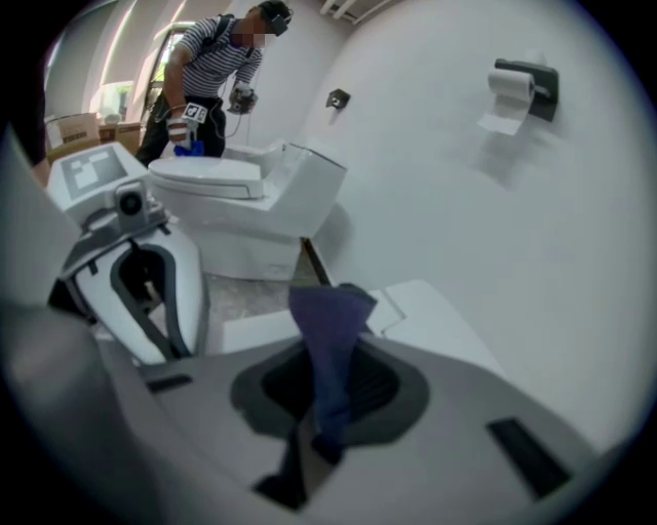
Distance of the surface at (364,168) from camera < 30 cm?
(A) Yes
(B) No

B

Please give distance of the surface at (342,131) from the cloth seen at (330,337).
(A) 233.1 cm
(B) 112.6 cm
(C) 54.4 cm

B

How far from the camera would you say the cloth seen at (330,337) is?
(A) 5.9 cm
(B) 8.3 cm

B

Please tell me the depth of the surface at (385,205) as seen from the camera.
(A) 29.8 cm
(B) 55.1 cm
(C) 101.9 cm

B

What's the distance from my viewpoint to the surface at (305,193)?
(A) 49.1 cm
(B) 25.4 cm

A

Now determine: the surface at (342,131) or the surface at (193,225), which is farther from the camera?
(A) the surface at (193,225)
(B) the surface at (342,131)

B

what is distance of the surface at (463,344) to the camera
(A) 16.6 cm
(B) 10.8 cm
(C) 39.2 cm
(D) 25.5 cm

A

